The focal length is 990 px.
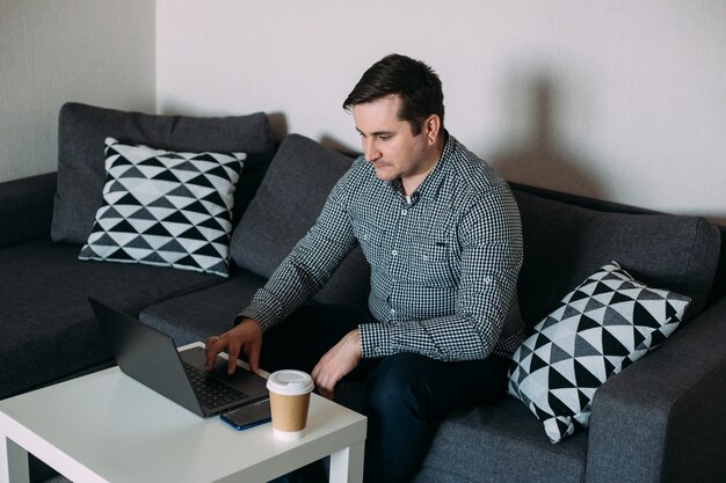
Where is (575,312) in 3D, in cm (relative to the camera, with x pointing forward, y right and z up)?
(217, 47, -16)

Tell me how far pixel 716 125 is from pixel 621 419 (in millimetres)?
931

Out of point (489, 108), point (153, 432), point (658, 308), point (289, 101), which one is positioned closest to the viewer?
point (153, 432)

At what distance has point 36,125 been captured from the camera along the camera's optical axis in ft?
11.1

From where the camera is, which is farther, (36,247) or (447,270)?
(36,247)

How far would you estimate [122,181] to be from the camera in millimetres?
3008

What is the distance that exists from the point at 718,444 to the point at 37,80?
2440 millimetres

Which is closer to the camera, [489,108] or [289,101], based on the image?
[489,108]

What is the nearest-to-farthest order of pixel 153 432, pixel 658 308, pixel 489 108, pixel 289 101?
pixel 153 432 < pixel 658 308 < pixel 489 108 < pixel 289 101

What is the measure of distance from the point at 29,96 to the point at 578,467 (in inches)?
89.5

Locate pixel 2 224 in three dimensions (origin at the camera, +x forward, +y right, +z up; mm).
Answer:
(3043, -1112, 54)

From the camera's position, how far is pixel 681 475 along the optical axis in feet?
6.48

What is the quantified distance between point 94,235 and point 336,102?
0.88m

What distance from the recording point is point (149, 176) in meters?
3.00

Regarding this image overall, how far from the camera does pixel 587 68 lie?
2.62 m

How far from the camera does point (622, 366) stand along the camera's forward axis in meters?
2.07

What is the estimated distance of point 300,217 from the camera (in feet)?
9.47

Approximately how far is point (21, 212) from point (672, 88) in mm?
1971

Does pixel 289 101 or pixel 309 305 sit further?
pixel 289 101

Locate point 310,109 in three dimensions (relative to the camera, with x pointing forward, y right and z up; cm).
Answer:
(328, -18, 44)

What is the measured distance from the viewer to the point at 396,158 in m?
2.20

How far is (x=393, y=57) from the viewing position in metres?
2.21

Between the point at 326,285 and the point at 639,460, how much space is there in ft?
3.58
